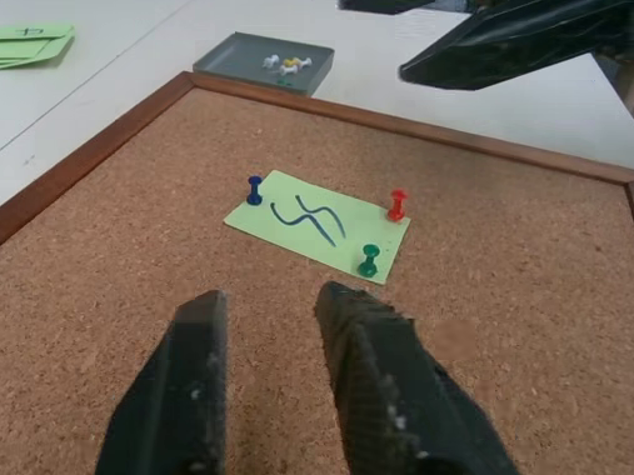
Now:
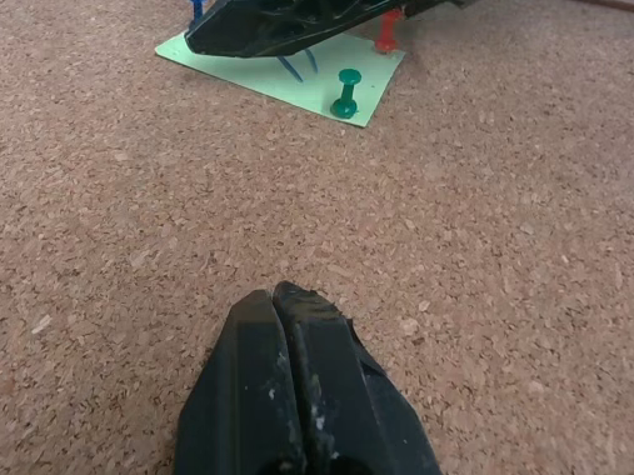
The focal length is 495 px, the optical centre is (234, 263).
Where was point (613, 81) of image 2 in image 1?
[571, 241]
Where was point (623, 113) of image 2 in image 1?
[579, 268]
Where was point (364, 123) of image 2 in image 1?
[382, 281]
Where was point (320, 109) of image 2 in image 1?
[350, 270]
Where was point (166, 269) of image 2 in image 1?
[249, 400]
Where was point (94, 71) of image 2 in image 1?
[180, 238]
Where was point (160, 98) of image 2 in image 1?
[231, 260]
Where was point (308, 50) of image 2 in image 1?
[338, 219]
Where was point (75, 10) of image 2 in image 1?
[160, 184]
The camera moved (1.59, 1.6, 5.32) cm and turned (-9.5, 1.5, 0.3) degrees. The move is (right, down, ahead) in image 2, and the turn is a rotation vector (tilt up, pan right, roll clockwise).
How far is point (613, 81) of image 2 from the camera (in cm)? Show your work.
In image 1: (571, 241)
Lens distortion: too large to triangulate
Depth by eye ~ 17.2 cm
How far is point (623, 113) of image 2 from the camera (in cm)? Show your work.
In image 1: (579, 268)
Lens distortion: too large to triangulate
Depth by eye ~ 16.0 cm
